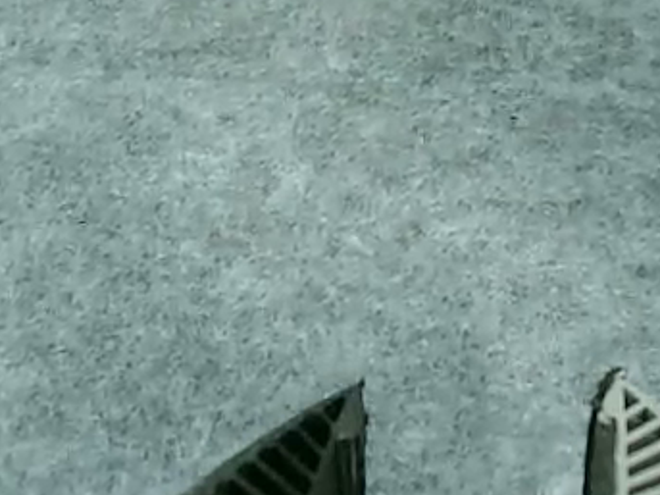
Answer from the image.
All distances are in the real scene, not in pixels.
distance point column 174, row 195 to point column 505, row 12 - 8.7 centimetres.
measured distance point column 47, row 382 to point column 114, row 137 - 6.0 centimetres.
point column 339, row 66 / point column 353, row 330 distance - 6.6 centimetres.
